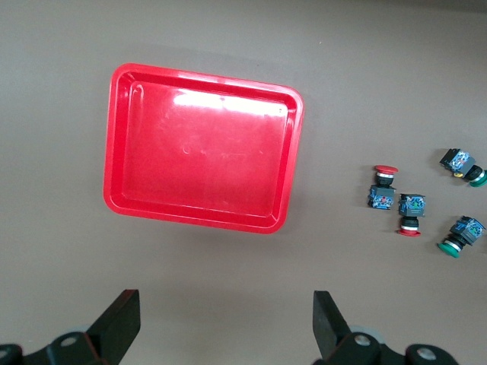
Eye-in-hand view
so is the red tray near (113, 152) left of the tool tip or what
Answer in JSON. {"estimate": true}
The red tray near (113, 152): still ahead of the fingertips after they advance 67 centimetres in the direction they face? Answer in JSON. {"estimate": false}
